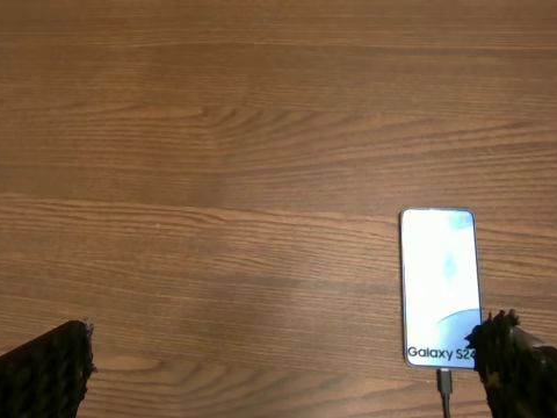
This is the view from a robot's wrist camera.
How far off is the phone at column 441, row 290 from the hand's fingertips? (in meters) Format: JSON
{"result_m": 0.334}
